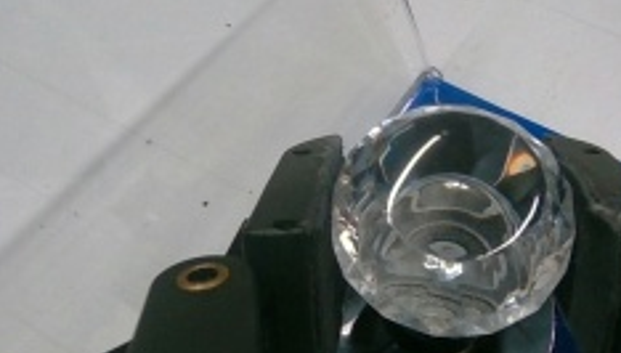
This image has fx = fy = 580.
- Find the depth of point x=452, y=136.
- 9.7 cm
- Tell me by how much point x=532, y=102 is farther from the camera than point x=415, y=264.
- 9.4 cm
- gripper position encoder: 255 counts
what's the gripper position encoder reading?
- 255 counts
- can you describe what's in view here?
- a clear, round, faceted piece that looks like a glass or knob sits between two black gripper fingers. there's something blue behind it, and the background is a pale surface with a few dark specks. a brass-coloured ring is set into a black part at the lower left.
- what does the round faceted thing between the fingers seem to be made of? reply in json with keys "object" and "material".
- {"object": "round faceted thing", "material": "clear glass or plastic"}
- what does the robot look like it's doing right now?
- it seems to be gripping a clear faceted object, maybe to pick it up or put it down.
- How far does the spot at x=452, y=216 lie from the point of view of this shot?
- 9.1 cm
